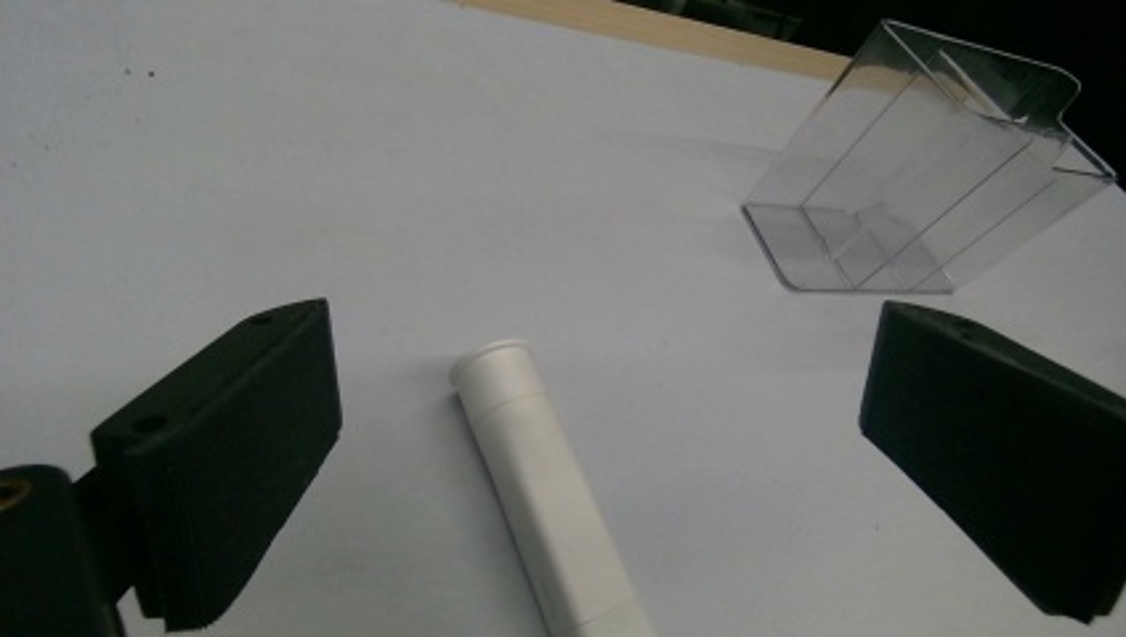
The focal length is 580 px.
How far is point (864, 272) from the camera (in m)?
0.273
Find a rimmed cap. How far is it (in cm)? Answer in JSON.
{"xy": [497, 375], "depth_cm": 16.7}
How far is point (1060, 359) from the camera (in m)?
0.321
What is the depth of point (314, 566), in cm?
14.3
